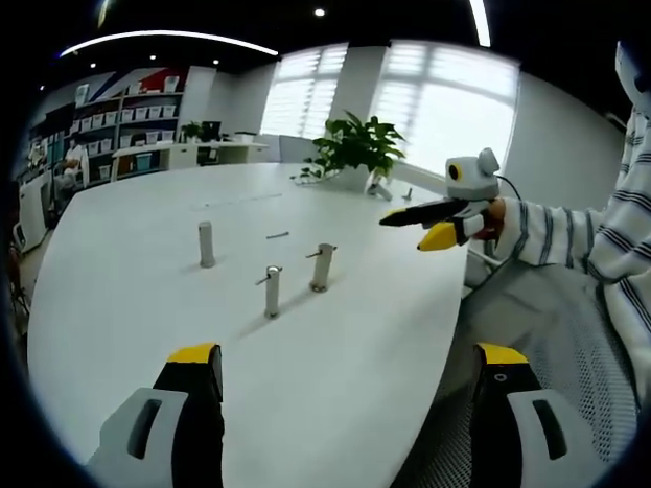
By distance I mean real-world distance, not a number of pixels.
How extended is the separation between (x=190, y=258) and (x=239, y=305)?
0.433 feet

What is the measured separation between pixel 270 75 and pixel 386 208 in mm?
4569

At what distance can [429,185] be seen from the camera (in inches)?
88.18

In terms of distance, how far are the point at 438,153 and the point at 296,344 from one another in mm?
2592

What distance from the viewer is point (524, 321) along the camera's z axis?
198 millimetres

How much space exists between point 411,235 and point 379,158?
48.7 cm

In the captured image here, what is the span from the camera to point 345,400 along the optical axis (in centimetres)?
16.2

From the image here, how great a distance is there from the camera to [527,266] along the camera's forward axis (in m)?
0.240

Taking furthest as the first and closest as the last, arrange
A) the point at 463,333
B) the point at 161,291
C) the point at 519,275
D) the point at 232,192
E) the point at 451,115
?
the point at 451,115 > the point at 232,192 > the point at 463,333 > the point at 519,275 > the point at 161,291

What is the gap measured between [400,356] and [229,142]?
11.550ft

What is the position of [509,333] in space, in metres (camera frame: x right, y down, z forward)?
(0.254, 0.125, 0.211)

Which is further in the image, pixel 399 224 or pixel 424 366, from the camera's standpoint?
pixel 399 224

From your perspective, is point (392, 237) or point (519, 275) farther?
point (392, 237)

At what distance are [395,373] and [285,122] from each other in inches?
161.70

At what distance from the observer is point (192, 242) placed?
0.340 metres

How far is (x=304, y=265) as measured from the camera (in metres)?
0.351

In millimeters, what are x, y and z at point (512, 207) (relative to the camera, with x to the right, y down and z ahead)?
(266, -56, 232)

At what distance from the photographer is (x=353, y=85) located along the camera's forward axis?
97.51 inches

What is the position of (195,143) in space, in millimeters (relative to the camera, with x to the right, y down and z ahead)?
(-1883, -1440, 2558)

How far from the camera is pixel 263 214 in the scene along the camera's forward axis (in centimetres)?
50.9

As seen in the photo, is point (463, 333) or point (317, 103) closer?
point (463, 333)

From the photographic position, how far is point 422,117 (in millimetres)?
2133

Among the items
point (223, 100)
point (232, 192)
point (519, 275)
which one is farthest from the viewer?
point (223, 100)
